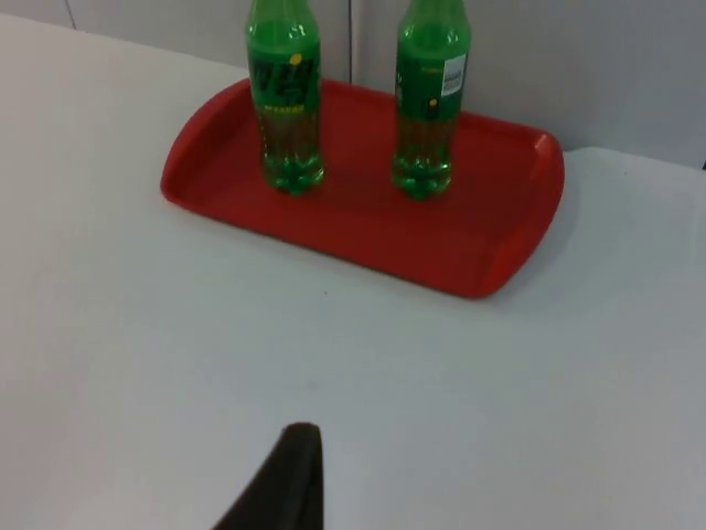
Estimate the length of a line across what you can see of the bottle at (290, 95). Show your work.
Physical size ≈ 6.0 cm
Edges: (252, 97), (320, 95)
Size in the image = √((320 - 252)² + (97 - 95)²) = 68 px
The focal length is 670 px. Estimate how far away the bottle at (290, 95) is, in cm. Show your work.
Distance from the camera = focal length · physical size / size in the image = 670 · 6.0 / 68 = 59.1 cm
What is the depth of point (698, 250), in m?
0.625
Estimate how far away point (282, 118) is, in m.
0.602
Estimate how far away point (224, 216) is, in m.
0.646
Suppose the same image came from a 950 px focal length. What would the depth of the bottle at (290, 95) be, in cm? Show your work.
Distance from the camera = focal length · physical size / size in the image = 950 · 6.0 / 68 = 83.8 cm
